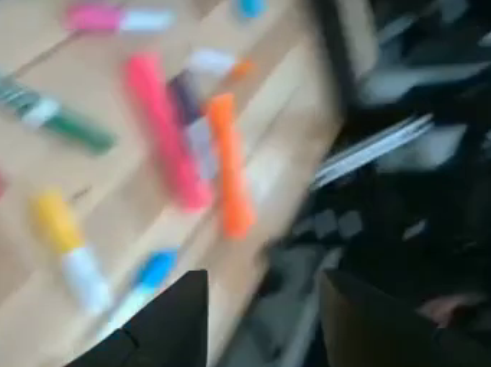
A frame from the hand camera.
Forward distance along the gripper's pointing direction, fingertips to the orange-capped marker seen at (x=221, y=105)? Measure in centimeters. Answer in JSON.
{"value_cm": 29.0}
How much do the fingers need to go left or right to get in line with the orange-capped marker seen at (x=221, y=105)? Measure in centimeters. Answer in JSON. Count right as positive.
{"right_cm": -1.5}
